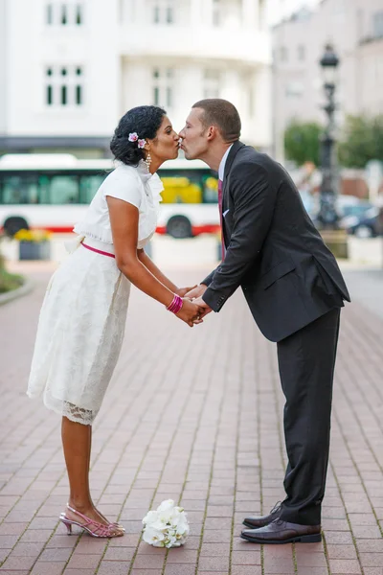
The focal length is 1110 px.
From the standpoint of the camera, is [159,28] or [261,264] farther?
[159,28]

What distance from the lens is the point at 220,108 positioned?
4625 millimetres

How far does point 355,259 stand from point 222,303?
23.0 meters

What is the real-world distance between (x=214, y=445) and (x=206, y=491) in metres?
1.18

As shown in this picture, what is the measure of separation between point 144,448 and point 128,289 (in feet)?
6.97

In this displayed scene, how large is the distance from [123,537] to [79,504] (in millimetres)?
235

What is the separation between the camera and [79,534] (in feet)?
16.0

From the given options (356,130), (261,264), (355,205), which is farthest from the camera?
(356,130)

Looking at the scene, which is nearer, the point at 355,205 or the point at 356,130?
the point at 355,205

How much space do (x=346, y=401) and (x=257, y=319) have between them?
3783mm

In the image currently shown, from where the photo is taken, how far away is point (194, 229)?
39312mm

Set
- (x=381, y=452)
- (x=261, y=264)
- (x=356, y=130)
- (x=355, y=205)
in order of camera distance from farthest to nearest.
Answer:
(x=356, y=130)
(x=355, y=205)
(x=381, y=452)
(x=261, y=264)

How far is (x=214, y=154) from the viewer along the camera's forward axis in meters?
4.69

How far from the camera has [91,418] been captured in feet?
15.9

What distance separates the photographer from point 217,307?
4.72 m

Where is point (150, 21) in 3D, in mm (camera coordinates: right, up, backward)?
(-1778, 11608, -48594)

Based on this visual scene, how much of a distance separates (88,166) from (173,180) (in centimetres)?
309

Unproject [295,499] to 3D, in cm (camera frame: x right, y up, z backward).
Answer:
(44, -90, -472)

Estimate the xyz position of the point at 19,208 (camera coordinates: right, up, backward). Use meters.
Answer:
(-6.03, 2.77, -39.03)

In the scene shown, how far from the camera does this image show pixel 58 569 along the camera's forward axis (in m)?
4.36

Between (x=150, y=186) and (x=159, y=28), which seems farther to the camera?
(x=159, y=28)

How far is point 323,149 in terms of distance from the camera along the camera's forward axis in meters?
26.5

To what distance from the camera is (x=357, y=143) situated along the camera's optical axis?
71.5 m
